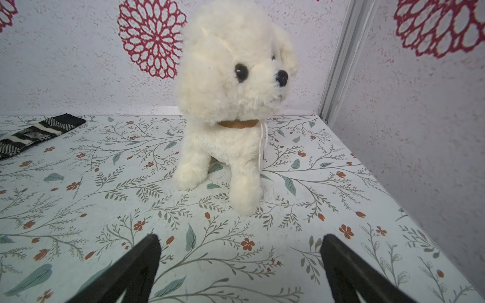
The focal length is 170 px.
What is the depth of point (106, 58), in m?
0.425
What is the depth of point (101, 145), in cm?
34.6
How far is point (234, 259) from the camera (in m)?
0.189
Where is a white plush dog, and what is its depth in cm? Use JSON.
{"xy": [231, 105], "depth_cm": 15.8}
